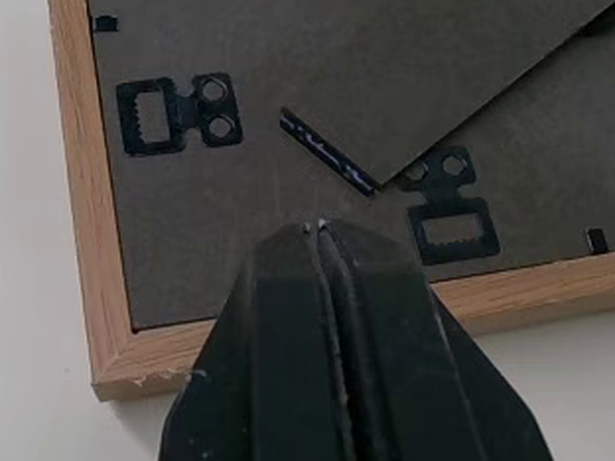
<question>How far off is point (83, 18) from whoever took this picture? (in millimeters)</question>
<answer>approx. 181mm</answer>
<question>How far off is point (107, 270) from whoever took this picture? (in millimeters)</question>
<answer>approx. 160mm</answer>
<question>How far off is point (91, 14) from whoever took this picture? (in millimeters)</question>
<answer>approx. 182mm</answer>
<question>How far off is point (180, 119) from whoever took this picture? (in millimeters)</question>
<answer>approx. 177mm</answer>
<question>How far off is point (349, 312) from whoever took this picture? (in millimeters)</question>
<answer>approx. 74mm</answer>
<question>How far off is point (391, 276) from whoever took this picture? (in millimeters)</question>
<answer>approx. 78mm</answer>
